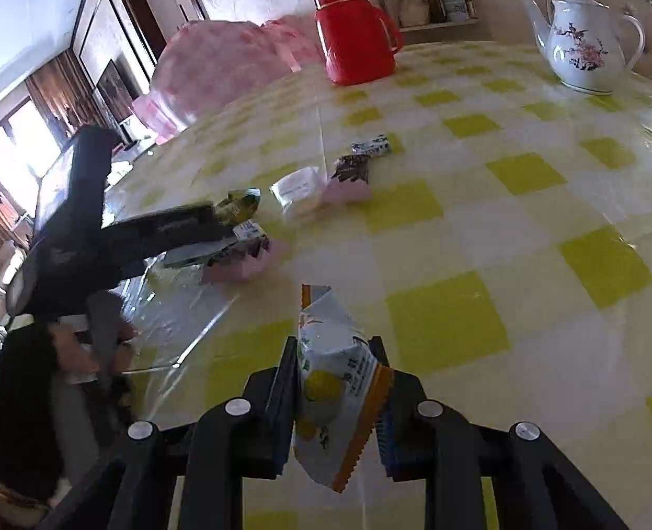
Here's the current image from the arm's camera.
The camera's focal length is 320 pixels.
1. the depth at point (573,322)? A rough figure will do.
5 inches
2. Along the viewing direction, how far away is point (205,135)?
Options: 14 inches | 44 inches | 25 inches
25 inches
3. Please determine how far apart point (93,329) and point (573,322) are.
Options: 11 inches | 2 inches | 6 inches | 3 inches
11 inches
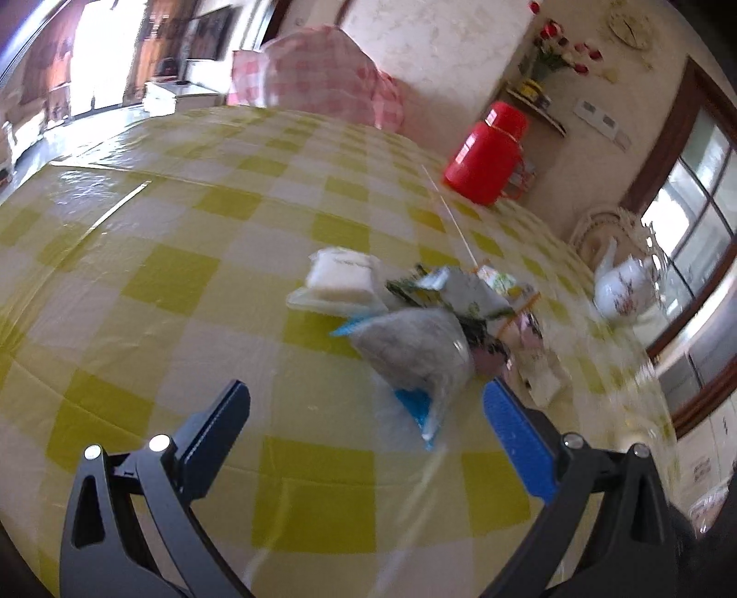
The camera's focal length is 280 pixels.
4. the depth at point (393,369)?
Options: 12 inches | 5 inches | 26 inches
5 inches
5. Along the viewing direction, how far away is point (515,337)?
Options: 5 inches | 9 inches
9 inches
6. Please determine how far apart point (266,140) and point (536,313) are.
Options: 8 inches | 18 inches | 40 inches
18 inches
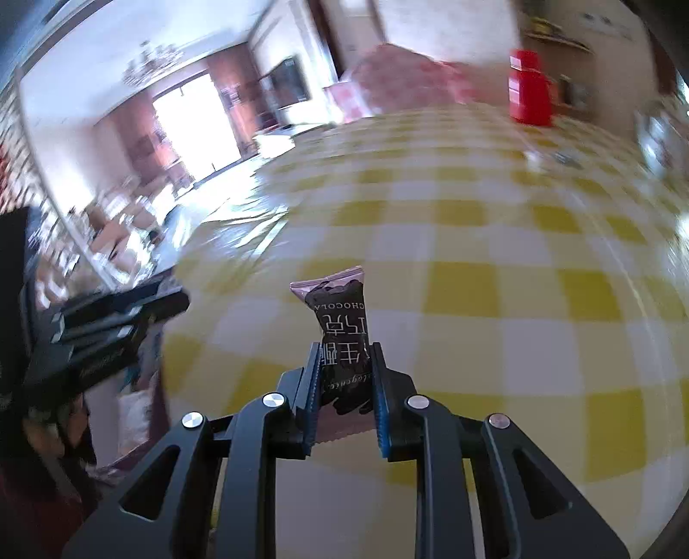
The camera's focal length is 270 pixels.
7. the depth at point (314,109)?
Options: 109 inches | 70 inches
109 inches
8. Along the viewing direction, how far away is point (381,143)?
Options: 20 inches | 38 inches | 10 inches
20 inches
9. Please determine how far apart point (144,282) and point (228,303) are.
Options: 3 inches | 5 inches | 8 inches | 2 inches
3 inches
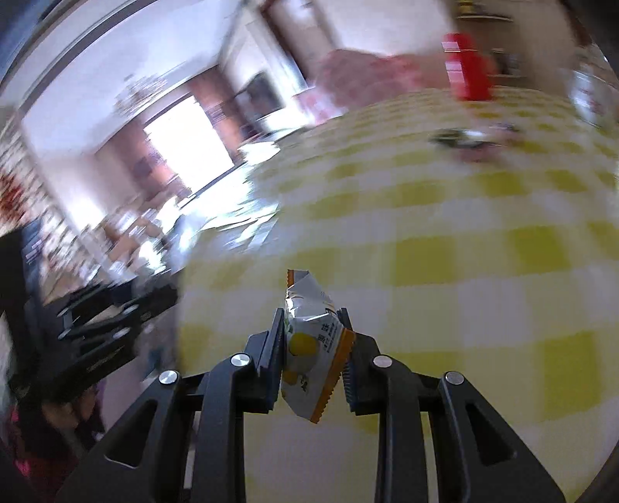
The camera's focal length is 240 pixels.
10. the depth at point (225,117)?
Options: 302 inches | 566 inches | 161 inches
161 inches
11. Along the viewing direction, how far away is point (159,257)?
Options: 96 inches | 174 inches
96 inches
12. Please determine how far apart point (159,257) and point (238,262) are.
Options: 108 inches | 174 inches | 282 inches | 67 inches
108 inches
